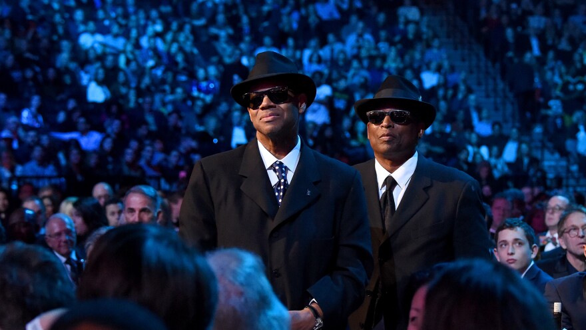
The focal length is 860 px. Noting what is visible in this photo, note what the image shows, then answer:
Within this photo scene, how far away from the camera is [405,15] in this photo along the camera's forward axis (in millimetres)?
20969

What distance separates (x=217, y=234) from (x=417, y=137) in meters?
1.51

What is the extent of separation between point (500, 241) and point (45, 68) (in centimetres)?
1033

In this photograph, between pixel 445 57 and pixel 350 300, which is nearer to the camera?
pixel 350 300

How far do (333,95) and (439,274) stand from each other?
1456 centimetres

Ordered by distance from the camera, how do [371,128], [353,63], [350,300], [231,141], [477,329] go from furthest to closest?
1. [353,63]
2. [231,141]
3. [371,128]
4. [350,300]
5. [477,329]

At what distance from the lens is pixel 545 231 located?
11289 millimetres

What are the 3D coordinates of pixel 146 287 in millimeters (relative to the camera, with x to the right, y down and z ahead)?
(-324, 272, 1915)

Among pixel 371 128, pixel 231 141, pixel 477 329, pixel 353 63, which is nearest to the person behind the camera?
pixel 477 329

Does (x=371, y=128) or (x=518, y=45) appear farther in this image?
(x=518, y=45)

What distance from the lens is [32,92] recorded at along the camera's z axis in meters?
14.6

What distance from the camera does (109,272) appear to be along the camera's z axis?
1957 mm

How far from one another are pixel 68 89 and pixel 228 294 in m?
13.3

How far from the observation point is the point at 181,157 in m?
13.5

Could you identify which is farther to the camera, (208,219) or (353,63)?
(353,63)

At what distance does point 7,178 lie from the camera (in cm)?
1174

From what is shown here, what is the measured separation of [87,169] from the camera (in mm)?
12258

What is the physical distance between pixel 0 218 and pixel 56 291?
819cm

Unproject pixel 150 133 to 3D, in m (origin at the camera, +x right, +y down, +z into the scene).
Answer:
(-2.36, -0.52, 14.27)

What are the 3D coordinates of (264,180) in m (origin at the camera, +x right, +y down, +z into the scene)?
(-0.13, 0.07, 4.04)

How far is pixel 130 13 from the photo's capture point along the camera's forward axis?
18.3 metres

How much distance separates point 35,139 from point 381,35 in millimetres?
9322

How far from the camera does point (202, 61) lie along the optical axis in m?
17.4
